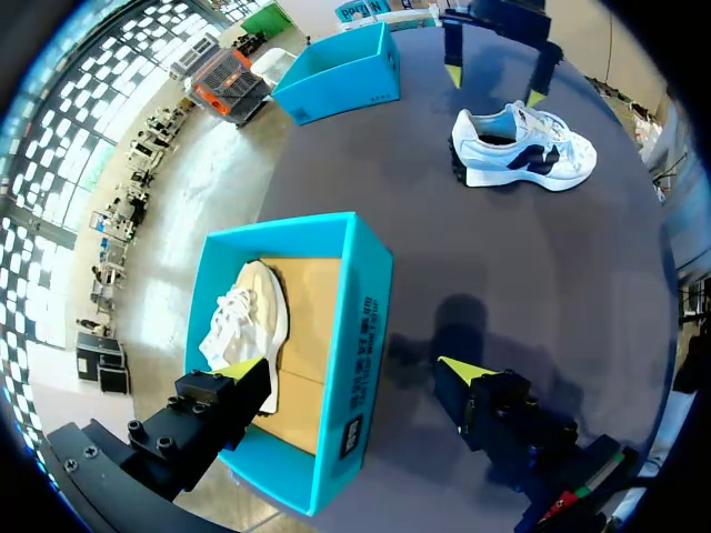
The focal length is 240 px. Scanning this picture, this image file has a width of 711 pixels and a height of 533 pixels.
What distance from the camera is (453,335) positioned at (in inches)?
11.56

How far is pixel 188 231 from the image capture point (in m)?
2.381

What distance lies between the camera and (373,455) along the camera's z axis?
0.932 feet

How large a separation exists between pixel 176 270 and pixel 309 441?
9.549 ft

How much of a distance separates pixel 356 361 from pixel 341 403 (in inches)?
1.99

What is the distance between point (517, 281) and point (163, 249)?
12.962ft

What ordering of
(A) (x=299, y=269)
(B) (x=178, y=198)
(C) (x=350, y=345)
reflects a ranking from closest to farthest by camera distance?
(C) (x=350, y=345), (A) (x=299, y=269), (B) (x=178, y=198)

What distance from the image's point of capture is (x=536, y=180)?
0.899 feet

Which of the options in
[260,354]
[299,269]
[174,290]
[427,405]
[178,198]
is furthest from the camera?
[178,198]

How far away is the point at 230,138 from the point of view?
8.739ft

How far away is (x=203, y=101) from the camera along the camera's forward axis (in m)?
1.960

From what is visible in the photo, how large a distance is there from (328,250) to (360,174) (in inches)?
7.03

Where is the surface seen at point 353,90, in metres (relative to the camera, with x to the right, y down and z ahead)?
(0.001, -0.436, 0.441)

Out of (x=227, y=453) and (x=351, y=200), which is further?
(x=351, y=200)

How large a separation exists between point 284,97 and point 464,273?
58.5cm

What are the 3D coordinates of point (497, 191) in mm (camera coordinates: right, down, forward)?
(233, -131, 314)

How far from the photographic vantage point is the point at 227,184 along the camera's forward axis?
2216 millimetres

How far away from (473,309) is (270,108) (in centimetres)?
333.5

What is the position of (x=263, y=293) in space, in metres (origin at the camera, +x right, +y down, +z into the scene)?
(-0.150, 0.036, 0.373)

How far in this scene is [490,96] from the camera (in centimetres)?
35.5

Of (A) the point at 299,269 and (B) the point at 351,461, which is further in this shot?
(A) the point at 299,269

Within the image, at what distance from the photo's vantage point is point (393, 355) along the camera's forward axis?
0.321 metres

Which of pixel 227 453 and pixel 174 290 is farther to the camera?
pixel 174 290
